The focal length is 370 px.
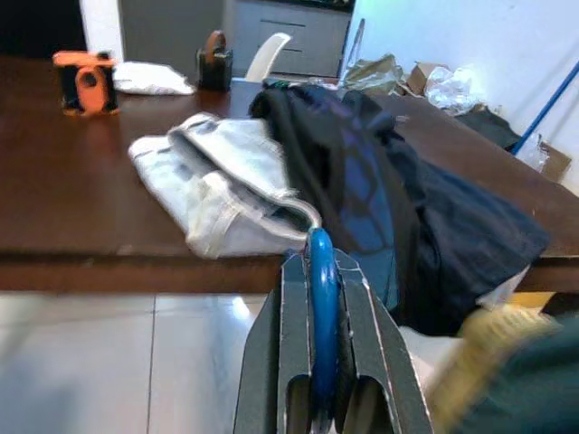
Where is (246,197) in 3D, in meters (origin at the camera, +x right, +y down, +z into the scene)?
(-0.042, -0.017, 0.341)

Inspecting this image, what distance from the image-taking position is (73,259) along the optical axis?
31.8cm

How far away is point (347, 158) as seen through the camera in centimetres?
37.6

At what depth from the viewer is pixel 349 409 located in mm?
70

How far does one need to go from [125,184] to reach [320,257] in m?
0.364

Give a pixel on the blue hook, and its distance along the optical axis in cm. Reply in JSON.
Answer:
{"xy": [319, 272], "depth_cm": 8.8}

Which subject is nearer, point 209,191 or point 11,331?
point 209,191

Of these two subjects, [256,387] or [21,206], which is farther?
[21,206]

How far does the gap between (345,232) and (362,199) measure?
0.043 m

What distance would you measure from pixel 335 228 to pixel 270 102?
7.83 inches

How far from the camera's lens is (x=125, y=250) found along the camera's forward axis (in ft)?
1.055

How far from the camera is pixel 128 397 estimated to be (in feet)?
2.923

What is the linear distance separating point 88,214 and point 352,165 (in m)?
0.264

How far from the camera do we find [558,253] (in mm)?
426

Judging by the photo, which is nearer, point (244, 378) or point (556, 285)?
point (244, 378)

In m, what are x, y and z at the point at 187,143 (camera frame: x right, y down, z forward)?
(-0.115, -0.080, 0.404)

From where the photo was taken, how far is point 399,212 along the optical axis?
0.360 m

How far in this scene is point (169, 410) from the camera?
0.881 m
